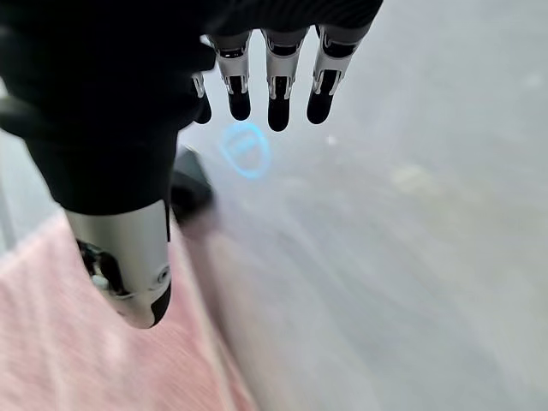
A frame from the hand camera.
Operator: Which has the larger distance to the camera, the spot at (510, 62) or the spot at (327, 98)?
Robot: The spot at (510, 62).
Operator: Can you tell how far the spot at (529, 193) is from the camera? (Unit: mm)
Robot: Roughly 245 mm.
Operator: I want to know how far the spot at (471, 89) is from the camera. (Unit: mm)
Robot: Roughly 292 mm.
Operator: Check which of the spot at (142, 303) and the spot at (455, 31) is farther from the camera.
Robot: The spot at (455, 31).
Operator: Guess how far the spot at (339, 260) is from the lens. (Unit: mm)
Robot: Roughly 284 mm.
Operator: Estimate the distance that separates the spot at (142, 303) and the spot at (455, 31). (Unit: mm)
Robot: Roughly 435 mm.
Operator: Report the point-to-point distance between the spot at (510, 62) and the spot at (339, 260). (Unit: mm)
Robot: Roughly 283 mm.
